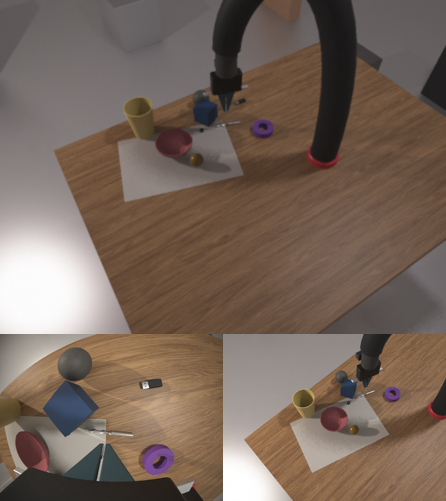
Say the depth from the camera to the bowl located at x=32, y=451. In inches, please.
roughly 7.9 inches
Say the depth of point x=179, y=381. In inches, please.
roughly 6.4 inches
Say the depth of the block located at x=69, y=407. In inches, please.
roughly 4.9 inches
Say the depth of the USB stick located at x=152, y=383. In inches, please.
roughly 6.2 inches
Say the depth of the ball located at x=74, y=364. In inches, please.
roughly 4.6 inches
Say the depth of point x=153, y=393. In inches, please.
roughly 6.7 inches
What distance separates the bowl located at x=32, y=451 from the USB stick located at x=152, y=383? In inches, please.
roughly 12.5 inches
